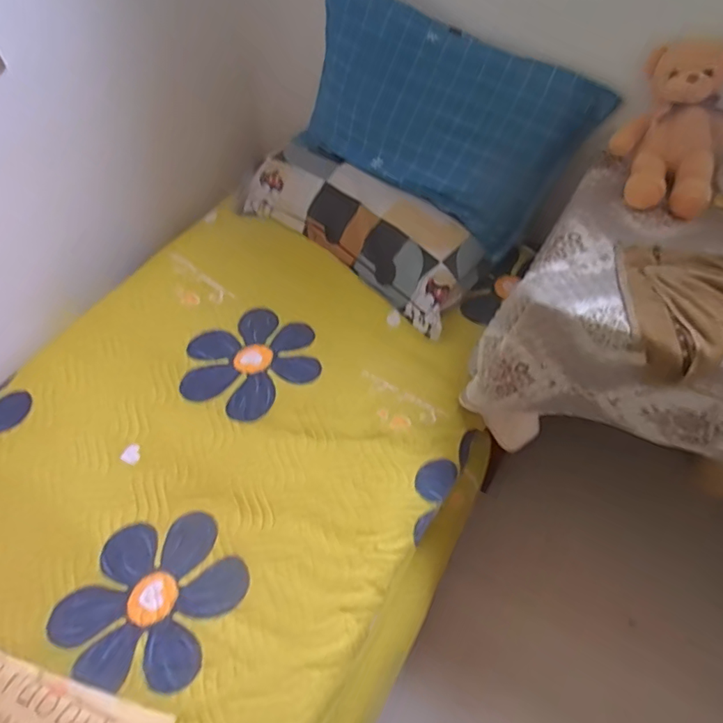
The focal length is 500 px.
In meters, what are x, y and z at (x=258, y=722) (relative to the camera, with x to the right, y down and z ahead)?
(-0.147, 0.514, 0.710)

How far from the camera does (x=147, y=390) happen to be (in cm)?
105.7

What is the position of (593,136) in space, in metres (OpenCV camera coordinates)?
(0.518, -0.504, 1.115)

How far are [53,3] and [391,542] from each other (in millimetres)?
1232

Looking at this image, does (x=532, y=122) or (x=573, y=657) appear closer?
(x=532, y=122)

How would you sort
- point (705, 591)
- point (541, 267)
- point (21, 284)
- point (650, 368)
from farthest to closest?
point (705, 591), point (21, 284), point (541, 267), point (650, 368)

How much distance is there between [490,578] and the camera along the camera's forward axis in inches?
73.27

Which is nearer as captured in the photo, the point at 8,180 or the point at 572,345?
the point at 572,345

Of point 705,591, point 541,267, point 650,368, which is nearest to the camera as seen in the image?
point 650,368

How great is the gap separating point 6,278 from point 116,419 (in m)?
0.536

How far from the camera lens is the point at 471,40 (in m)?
1.095

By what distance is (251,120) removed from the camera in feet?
5.395

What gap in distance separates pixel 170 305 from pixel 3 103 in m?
0.503

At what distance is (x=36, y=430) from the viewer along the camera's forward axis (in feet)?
3.237

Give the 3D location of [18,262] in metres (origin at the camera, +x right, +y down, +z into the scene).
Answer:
(-0.847, -0.245, 1.230)

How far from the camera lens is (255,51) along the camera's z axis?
1539 millimetres

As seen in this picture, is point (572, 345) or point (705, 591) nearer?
point (572, 345)

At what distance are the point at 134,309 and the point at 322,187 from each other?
1.817ft

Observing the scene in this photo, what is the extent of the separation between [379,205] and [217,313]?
1.543 feet

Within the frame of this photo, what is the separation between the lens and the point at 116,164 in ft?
4.400

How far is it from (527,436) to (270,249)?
768 mm

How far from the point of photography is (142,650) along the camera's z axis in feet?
2.514

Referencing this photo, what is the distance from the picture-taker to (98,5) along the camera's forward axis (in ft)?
3.628
